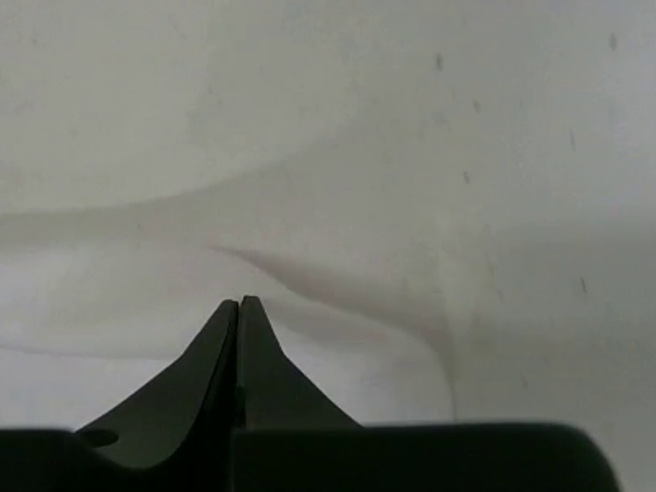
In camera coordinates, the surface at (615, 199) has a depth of 19.5 centimetres.
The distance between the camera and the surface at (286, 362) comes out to 10.4 centimetres.
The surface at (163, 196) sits 29.2 centimetres from the camera.
